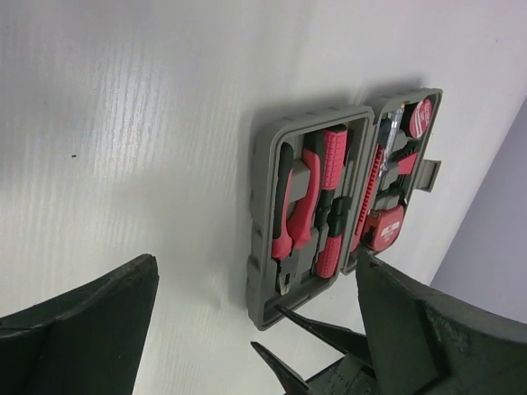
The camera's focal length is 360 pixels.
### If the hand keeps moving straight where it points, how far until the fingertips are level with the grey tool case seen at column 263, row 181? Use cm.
9.1 centimeters

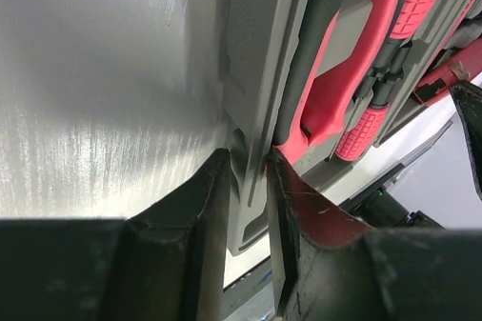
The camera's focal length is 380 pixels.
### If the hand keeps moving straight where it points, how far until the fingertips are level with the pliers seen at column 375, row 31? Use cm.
1.6 centimeters

